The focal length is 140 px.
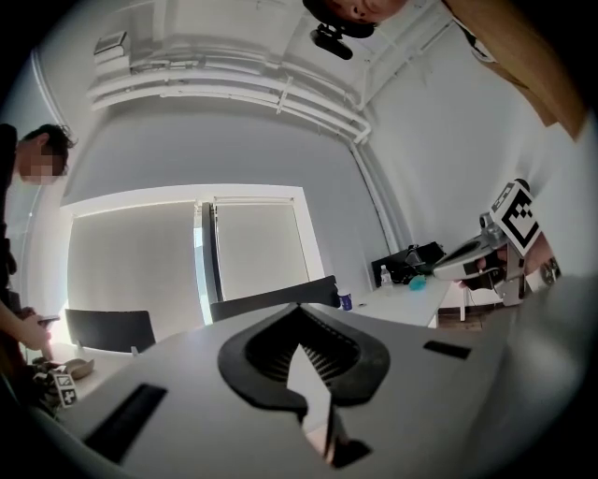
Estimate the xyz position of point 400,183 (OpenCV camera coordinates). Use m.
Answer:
(1.578, -0.829, 1.837)

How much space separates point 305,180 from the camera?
127.9cm

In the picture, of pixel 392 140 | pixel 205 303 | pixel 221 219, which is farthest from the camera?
pixel 392 140

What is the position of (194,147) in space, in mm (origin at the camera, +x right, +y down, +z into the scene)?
(-849, -732, 876)

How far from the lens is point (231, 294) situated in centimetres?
90.6

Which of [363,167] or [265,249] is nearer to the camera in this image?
[265,249]

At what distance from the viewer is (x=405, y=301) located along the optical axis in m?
0.687

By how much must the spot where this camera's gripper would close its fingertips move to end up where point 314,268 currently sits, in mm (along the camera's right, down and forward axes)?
(120, 204, 1032)

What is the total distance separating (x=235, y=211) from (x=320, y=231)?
720 mm

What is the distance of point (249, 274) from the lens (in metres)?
1.002

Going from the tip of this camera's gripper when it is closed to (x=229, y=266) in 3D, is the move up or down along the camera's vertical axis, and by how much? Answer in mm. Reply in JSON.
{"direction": "down", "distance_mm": 160}

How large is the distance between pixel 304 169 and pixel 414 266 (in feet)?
4.617

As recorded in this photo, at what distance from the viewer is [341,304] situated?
87.3 centimetres

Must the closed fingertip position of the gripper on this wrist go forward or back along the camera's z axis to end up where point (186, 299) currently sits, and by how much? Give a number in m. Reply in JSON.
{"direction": "forward", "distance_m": 0.605}

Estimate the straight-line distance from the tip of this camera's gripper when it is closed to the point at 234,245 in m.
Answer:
1.030

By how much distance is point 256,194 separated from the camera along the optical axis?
3.751 feet

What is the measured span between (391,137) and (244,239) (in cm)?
270.5

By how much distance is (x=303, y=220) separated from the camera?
1.240m

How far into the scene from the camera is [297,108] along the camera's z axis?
1.329 metres

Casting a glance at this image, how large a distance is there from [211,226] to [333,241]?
39.75 inches

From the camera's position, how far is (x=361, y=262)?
1.307m

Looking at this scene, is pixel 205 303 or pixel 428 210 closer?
pixel 205 303

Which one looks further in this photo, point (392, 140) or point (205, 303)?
point (392, 140)

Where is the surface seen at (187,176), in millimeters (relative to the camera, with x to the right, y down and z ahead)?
(-789, -429, 796)

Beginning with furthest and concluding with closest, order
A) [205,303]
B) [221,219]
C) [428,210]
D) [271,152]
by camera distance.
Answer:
1. [428,210]
2. [271,152]
3. [221,219]
4. [205,303]

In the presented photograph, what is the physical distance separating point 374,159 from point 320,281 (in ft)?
7.820

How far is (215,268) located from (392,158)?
2783mm
